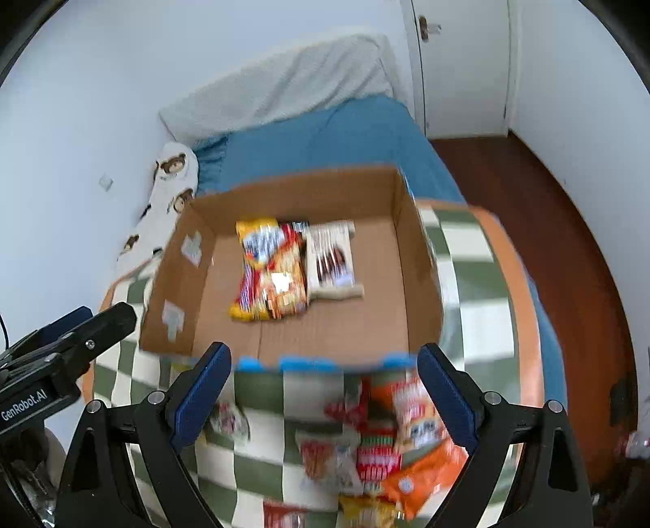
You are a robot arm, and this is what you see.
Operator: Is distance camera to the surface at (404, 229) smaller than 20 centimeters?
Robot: no
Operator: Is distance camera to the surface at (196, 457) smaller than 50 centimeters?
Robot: yes
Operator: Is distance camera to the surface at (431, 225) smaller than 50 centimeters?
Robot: yes
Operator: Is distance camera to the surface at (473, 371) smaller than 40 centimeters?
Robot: yes
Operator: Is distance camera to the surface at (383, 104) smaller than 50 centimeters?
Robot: no
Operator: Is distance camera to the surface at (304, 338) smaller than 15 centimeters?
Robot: no
